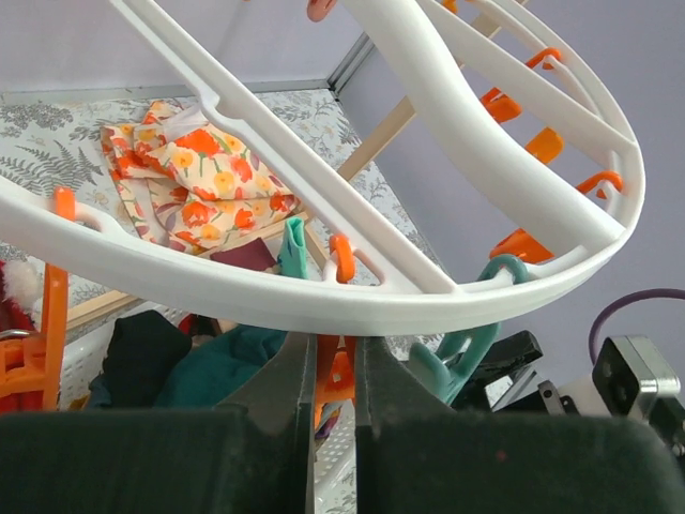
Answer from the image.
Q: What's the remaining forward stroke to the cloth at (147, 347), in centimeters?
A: about 13.0 cm
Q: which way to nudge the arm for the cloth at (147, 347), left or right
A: left
